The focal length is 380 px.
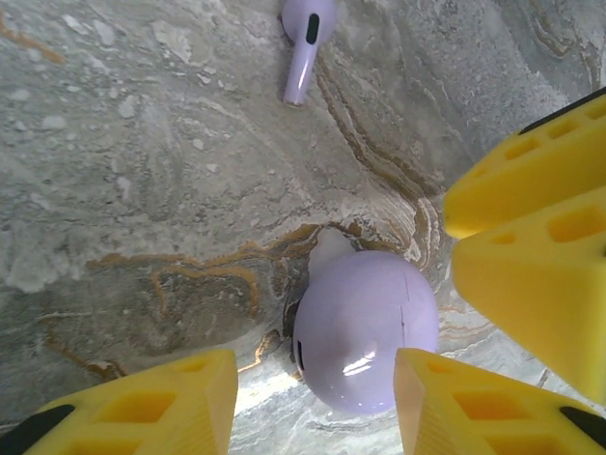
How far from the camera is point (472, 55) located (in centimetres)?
15.4

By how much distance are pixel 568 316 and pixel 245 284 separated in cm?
7.7

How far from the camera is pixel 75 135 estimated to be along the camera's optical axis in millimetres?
86

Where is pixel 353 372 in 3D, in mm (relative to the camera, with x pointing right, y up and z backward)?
(14, -40, -103)

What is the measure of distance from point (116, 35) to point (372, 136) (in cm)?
8.0

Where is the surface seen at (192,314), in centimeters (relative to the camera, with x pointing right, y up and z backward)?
(-2.9, -2.3, -10.1)

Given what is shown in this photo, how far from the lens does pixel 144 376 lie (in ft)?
0.24

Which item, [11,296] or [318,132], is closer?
[11,296]

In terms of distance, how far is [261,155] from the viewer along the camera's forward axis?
109 millimetres

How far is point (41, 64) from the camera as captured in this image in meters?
0.08

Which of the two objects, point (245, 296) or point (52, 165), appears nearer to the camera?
point (52, 165)

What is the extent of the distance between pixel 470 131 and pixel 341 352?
108 mm

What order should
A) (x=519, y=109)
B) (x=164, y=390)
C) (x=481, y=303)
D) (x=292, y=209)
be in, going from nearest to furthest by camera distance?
(x=164, y=390) → (x=481, y=303) → (x=292, y=209) → (x=519, y=109)

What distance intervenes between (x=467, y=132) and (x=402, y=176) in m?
0.04

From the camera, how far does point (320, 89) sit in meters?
0.12

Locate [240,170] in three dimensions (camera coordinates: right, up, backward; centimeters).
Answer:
(-1.7, 1.6, -10.6)

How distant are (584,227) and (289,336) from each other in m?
0.08

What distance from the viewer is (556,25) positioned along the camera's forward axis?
0.611ft

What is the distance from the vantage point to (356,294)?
10.5 cm

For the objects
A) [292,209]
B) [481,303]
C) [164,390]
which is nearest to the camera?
[164,390]

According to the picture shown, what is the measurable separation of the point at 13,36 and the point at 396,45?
110 millimetres

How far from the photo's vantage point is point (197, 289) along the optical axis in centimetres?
10.1
